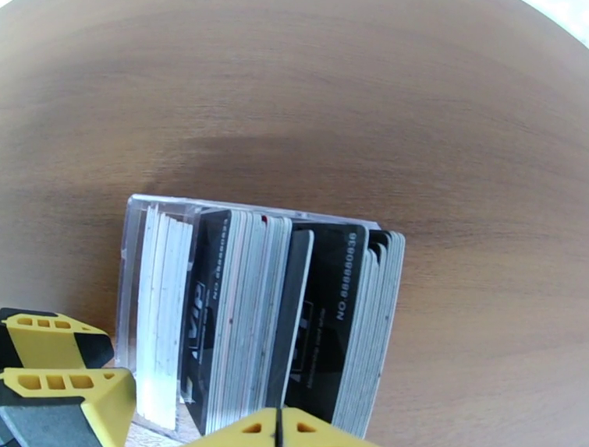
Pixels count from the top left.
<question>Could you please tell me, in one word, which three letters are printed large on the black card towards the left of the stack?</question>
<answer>VIP</answer>
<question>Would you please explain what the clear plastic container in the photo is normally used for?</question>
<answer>It is normally used for holding and storing cards.</answer>
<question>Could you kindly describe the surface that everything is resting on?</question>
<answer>A brown wood-grain tabletop</answer>
<question>Which lies at the greater depth: the dark card located at (292,318) or point (180,178)?</question>
<answer>point (180,178)</answer>
